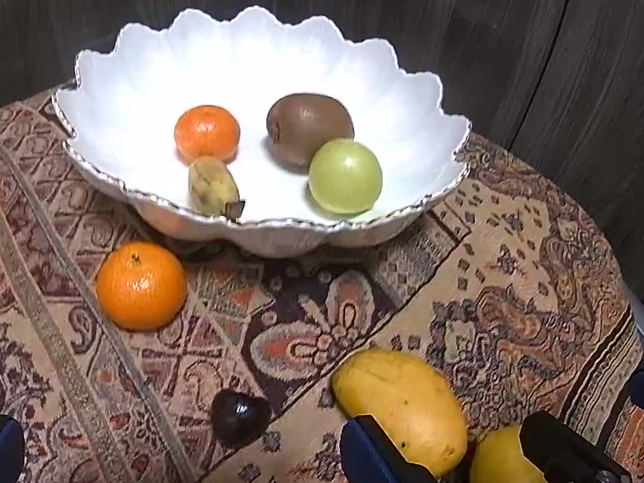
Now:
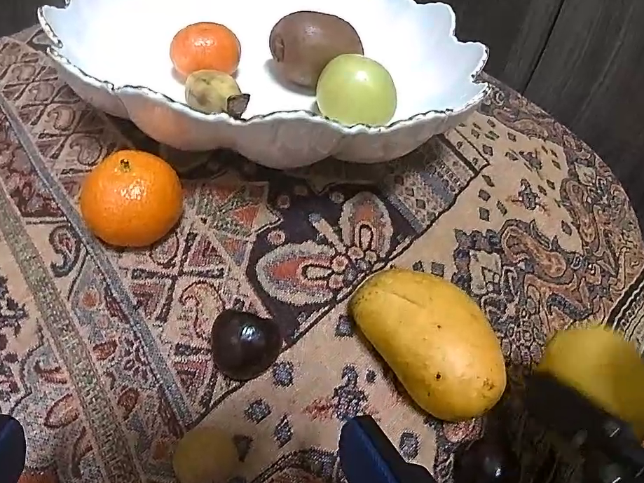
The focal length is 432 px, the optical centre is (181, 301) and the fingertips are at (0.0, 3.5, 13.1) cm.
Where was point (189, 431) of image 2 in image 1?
out of view
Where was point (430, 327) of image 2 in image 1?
[398, 402]
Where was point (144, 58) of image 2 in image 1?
[150, 139]
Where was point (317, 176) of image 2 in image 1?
[307, 256]
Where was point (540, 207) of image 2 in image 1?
[518, 271]
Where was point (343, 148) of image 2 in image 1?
[329, 241]
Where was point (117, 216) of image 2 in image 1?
[129, 306]
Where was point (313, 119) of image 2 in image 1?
[300, 224]
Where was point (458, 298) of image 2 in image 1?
[426, 373]
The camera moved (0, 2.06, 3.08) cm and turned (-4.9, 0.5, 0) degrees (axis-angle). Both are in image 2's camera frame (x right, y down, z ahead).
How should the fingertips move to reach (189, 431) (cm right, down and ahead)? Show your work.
Same point in image 1: out of view, so can't triangulate
Estimated depth ≈ 16.2 cm
Right of the camera = (x - centre x) × depth / focal length = (189 - 181) × 16.2 / 432 = 0.3 cm
Down from the camera = (y - centre y) × depth / focal length = (431 - 301) × 16.2 / 432 = 4.9 cm
From the fingertips = (right, down, depth) - fingertips = (0.3, 4.9, 16.2) - (0.0, 3.5, 13.1) = (0.3, 1.4, 3.1) cm
Between the fingers? no
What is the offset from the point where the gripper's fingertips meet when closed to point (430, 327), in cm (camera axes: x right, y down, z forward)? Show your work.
Same point in image 1: (398, 402)
Lens distortion: too large to triangulate
Estimated depth ≈ 14.5 cm
Right of the camera ≈ 9.5 cm
Down from the camera ≈ 1.0 cm
From the fingertips = (right, down, depth) - fingertips = (9.5, 1.0, 14.5) - (0.0, 3.5, 13.1) = (9.5, -2.5, 1.4) cm
Between the fingers? no
